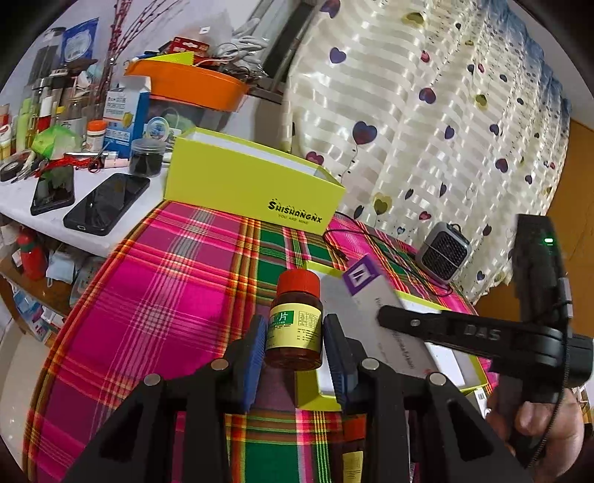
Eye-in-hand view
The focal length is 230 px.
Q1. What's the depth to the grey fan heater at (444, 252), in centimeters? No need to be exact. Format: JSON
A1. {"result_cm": 46}

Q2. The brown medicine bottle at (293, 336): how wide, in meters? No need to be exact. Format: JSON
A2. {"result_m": 0.03}

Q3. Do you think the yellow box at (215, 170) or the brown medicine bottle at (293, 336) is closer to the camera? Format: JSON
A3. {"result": "brown medicine bottle"}

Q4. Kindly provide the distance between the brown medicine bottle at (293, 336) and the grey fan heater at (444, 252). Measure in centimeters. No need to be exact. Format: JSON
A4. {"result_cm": 51}

